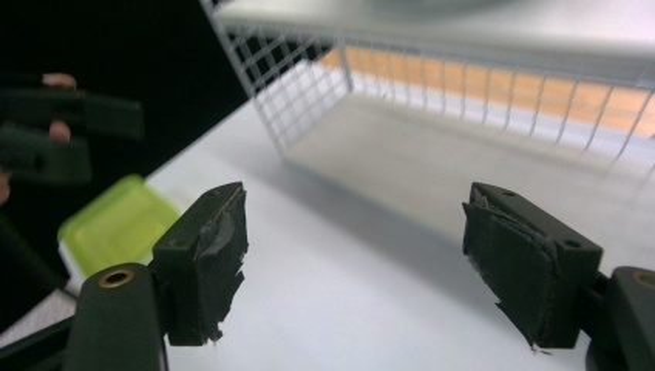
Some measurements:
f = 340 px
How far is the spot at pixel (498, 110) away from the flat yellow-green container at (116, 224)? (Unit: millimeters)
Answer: Approximately 498 millimeters.
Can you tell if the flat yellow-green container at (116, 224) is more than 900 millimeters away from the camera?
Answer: No.
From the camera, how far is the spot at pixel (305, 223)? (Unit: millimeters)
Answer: Approximately 379 millimeters.
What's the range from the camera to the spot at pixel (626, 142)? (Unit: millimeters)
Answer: Approximately 298 millimeters.
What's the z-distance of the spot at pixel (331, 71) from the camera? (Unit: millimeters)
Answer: Approximately 583 millimeters.
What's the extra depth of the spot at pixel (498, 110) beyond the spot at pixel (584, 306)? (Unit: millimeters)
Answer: Approximately 329 millimeters.
